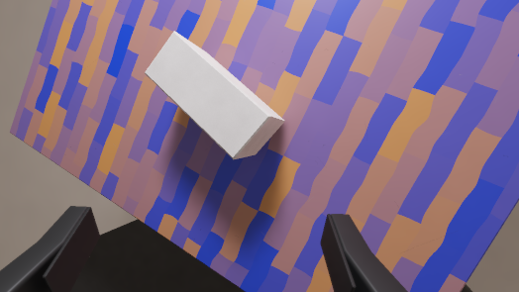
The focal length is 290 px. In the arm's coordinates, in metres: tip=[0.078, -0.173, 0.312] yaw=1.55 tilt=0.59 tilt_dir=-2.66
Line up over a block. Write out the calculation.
Block: at (213, 98)
Going straight down, the gripper lands at: (290, 167)
Offset right in the picture: about -0.057 m
Offset up in the picture: about 0.066 m
Picture right, in the arm's axes = (cos(yaw), sin(yaw)) = (cos(1.55), sin(1.55)) = (0.021, 1.000)
Picture up, in the arm's axes = (-sin(yaw), cos(yaw)) = (-1.000, 0.021)
Move = offset right * picture right + offset up * picture up = -0.057 * (0.021, 1.000) + 0.066 * (-1.000, 0.021) = (-0.067, -0.056) m
New position = tip + move = (0.078, -0.173) + (-0.067, -0.056) = (0.011, -0.229) m
Distance to move = sqrt((-0.067)^2 + (-0.056)^2) = 0.087 m
Already lined up (within 0.02 m)? 0.087 >= 0.02, so no
